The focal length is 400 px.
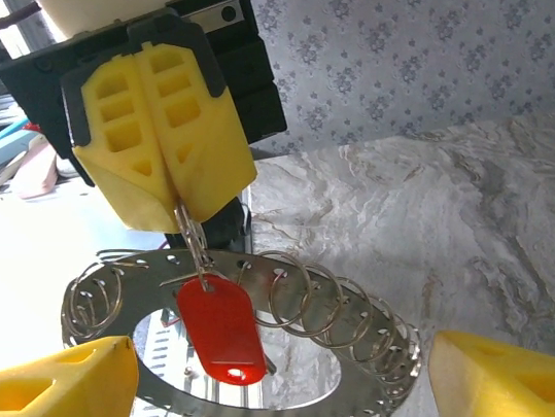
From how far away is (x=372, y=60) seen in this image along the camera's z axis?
0.685 meters

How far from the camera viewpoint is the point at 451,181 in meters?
0.602

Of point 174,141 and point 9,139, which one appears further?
point 9,139

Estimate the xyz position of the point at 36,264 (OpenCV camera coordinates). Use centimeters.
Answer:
(-36.0, 8.3, 59.8)

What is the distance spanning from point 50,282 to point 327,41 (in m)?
0.562

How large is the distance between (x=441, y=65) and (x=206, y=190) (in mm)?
708

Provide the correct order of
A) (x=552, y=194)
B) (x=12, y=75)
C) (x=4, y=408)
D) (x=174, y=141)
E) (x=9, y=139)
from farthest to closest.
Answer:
(x=9, y=139), (x=552, y=194), (x=12, y=75), (x=174, y=141), (x=4, y=408)

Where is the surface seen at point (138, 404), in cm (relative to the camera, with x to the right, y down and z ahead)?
(-14.4, 20.2, 41.7)

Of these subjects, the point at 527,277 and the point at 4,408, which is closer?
the point at 4,408

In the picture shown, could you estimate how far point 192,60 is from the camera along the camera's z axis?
131 mm

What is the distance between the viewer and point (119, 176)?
11.3 centimetres

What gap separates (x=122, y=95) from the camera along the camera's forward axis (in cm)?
12.8

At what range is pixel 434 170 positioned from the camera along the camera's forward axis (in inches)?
24.72

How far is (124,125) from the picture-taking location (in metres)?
0.122

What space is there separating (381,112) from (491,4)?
0.796 ft

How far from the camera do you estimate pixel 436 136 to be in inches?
27.50

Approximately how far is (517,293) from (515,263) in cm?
4.6
